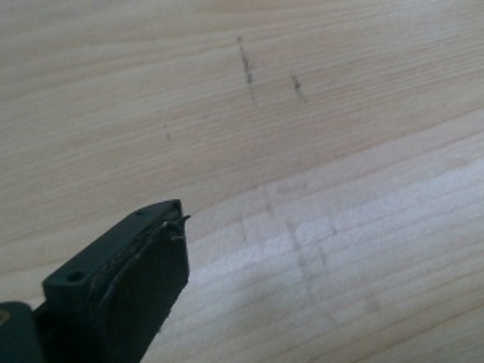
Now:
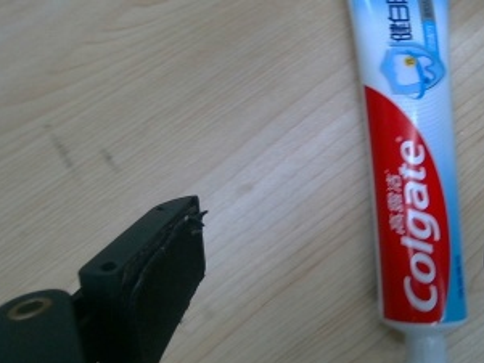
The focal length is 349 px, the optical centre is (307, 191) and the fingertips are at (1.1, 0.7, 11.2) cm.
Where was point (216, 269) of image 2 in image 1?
[397, 248]
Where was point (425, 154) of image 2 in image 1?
out of view
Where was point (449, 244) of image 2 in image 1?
out of view
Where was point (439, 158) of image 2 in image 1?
out of view
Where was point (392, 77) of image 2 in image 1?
out of view
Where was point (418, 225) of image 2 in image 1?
out of view
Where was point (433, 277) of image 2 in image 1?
out of view
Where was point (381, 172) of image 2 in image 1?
out of view
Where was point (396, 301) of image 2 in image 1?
out of view
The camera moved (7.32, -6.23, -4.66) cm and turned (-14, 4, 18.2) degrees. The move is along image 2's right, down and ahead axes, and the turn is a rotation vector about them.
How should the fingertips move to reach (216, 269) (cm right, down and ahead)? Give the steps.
In image 1: (397, 248)
Lens distortion: small
Without the rotation = (397, 248) rotated by (14, -4, -18.2) degrees = (371, 137)
Parallax in x = 371 − 216 = 155 px
Pixels from centre = 371 − 307 = 64 px
Depth = (focal length × move right − pixels from centre × move ahead) ÷ parallax = (349 × 7.32 − 64 × (-4.66)) ÷ 155 = (2554.68 − (-298.24)) ÷ 155 = 2852.92 ÷ 155 = 18.4 cm
Right of the camera = (x − centre x) × depth ÷ focal length = (216 − 307) × 18.4 ÷ 349 = -4.8 cm
Down from the camera = (y − centre y) × depth ÷ focal length = (269 − 191) × 18.4 ÷ 349 = 4.1 cm
Offset = (right, down, depth) − fingertips = (-4.8, 4.1, 18.4) − (1.1, 0.7, 11.2) = (-5.9, 3.4, 7.2) cm
Is that point where the fingertips would close? no
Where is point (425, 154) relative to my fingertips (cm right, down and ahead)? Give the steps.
In image 1: out of view, so can't triangulate
Depth ≈ 15.3 cm
Right of the camera = (x − centre x) × depth ÷ focal length = (425 − 307) × 15.3 ÷ 349 = 5.2 cm
Down from the camera = (y − centre y) × depth ÷ focal length = (154 − 191) × 15.3 ÷ 349 = -1.6 cm
Offset = (right, down, depth) − fingertips = (5.2, -1.6, 15.3) − (1.1, 0.7, 11.2) = (4.1, -2.3, 4.1) cm
Is that point where the fingertips would close? no
